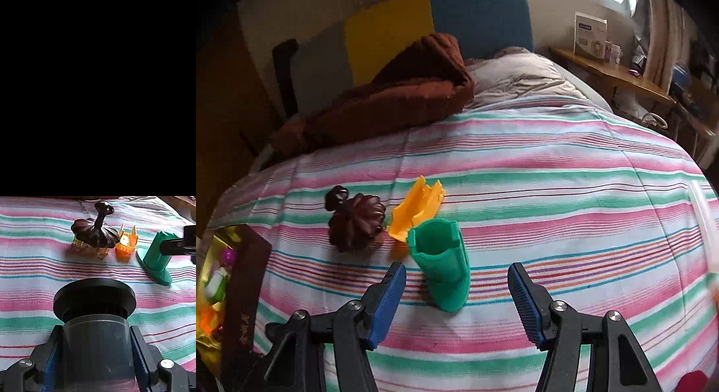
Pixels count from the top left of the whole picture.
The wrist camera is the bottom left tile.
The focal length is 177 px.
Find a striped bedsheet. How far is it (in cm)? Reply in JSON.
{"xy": [8, 283], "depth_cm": 14.9}
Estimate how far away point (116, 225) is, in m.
0.32
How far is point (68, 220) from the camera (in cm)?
27.6
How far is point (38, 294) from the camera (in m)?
0.15
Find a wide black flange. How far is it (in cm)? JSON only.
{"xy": [94, 297], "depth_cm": 9.9}
